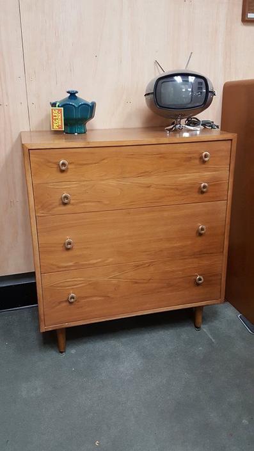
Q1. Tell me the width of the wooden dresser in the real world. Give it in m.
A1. 0.98 meters

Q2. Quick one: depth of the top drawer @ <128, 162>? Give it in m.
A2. 2.56 meters

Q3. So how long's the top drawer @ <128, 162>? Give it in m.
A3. 0.86 meters

